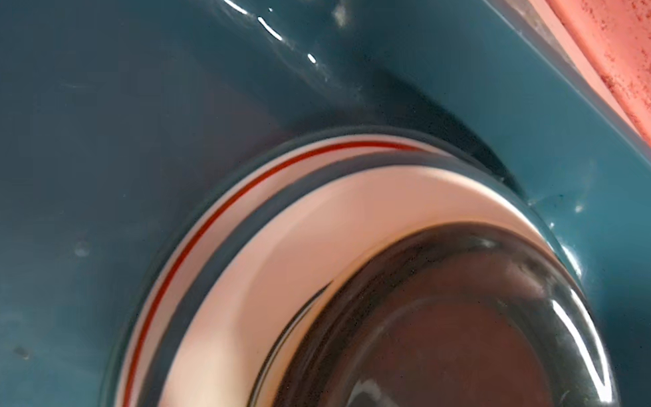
What depth would a depth sensor at the camera report for the surface at (x=339, y=186)?
(a) 23.0 centimeters (b) 8.6 centimeters (c) 14.1 centimeters
(c) 14.1 centimeters
How far is the surface at (x=617, y=344) to the surface at (x=157, y=56)?
(a) 38.0 centimeters (b) 24.4 centimeters
(b) 24.4 centimeters
If I drew a straight line from the surface at (x=20, y=264) to the surface at (x=279, y=126), how long would it be?
(a) 9.6 centimeters (b) 16.0 centimeters
(a) 9.6 centimeters
Let me know the depth of the surface at (x=279, y=126).
(a) 19.0 centimeters (b) 11.5 centimeters
(a) 19.0 centimeters
Need to know the nearer one: the surface at (x=617, y=344) or the surface at (x=20, y=264).
(a) the surface at (x=20, y=264) (b) the surface at (x=617, y=344)
(a) the surface at (x=20, y=264)
